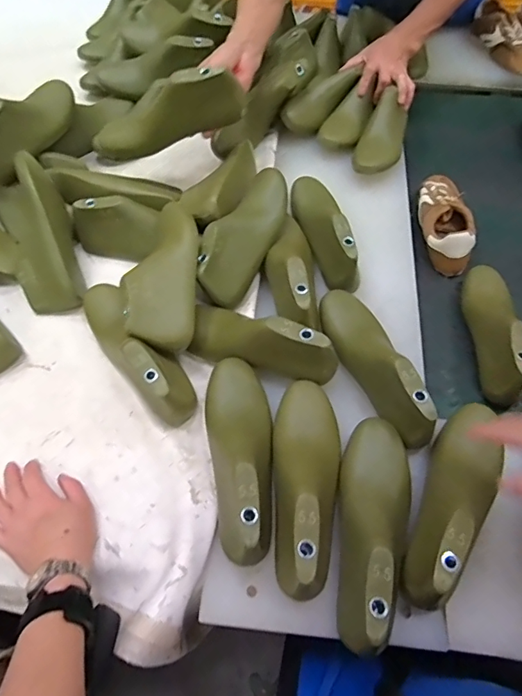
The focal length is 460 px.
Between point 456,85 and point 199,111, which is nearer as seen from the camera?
point 199,111

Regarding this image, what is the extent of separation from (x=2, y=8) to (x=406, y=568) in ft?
5.243

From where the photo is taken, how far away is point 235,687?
1.045 meters

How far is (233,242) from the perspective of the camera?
61.0cm

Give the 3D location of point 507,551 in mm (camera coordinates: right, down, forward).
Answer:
(258, 213, 482)

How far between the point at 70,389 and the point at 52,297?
142mm

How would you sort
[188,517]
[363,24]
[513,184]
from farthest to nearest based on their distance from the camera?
[363,24] > [513,184] > [188,517]

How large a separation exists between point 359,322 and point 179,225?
0.266 metres

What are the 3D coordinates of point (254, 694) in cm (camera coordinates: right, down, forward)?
(-1.4, 78.5, 104.3)

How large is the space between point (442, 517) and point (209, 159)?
0.654 m

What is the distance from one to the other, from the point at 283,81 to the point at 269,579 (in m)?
0.749

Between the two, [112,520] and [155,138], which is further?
[155,138]

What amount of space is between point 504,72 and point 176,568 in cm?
116.6

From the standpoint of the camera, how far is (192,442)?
542 mm

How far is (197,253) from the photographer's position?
595 mm

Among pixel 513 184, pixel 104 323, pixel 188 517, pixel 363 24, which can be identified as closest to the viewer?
pixel 188 517

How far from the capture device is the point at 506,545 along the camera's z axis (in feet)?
1.585

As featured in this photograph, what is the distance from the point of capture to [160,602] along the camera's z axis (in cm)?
44.2

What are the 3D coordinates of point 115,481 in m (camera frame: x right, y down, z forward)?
(-0.164, 0.151, 0.522)

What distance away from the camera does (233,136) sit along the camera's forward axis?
0.775 metres

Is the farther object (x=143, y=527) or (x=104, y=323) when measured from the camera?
(x=104, y=323)

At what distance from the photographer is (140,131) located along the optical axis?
2.185 ft

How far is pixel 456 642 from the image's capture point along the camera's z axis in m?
0.444
